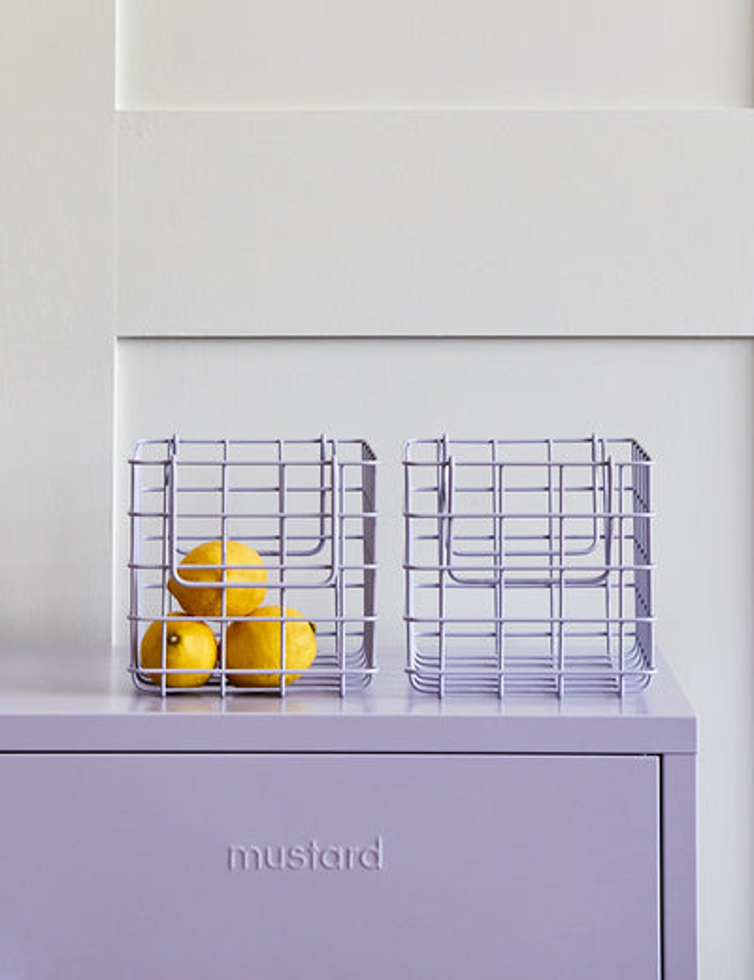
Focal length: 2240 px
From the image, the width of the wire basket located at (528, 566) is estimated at 0.21 m.
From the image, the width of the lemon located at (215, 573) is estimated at 0.07 m.
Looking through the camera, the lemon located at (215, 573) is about 1.68 m away.
